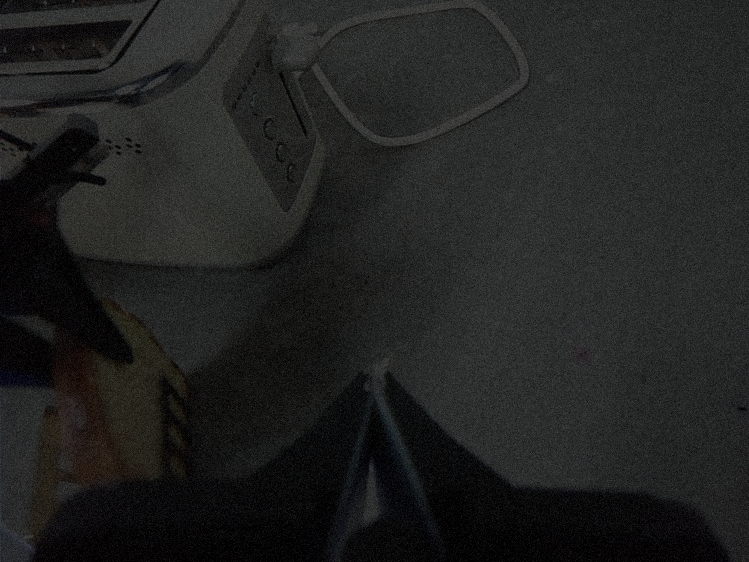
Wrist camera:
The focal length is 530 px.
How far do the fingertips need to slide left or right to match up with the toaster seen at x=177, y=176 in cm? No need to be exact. left: 13
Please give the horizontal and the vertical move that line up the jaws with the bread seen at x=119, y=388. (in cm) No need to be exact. left: 14 and down: 8
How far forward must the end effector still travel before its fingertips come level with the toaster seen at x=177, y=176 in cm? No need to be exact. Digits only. 21
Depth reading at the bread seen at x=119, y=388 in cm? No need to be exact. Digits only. 28
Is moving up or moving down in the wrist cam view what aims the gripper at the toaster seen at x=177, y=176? up
